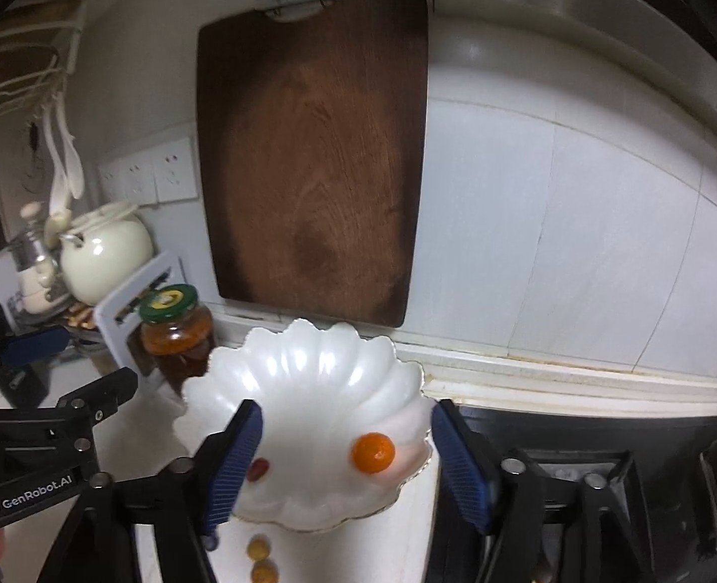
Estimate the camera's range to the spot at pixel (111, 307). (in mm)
286 millimetres.
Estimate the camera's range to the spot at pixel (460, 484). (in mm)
77 millimetres.
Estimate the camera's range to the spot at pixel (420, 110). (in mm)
254 millimetres.
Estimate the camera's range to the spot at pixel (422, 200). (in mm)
327 millimetres.
